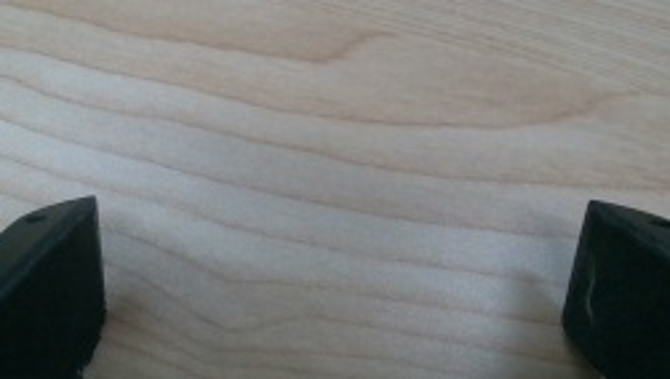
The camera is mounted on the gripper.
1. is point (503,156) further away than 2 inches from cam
Yes.
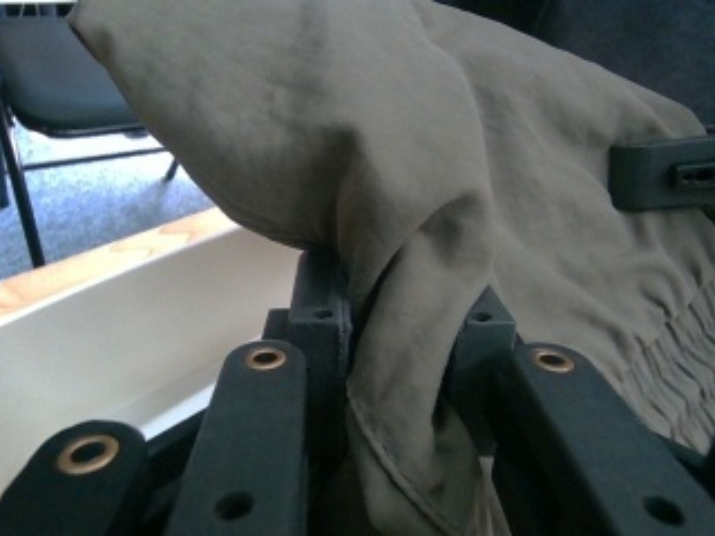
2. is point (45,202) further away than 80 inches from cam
No.
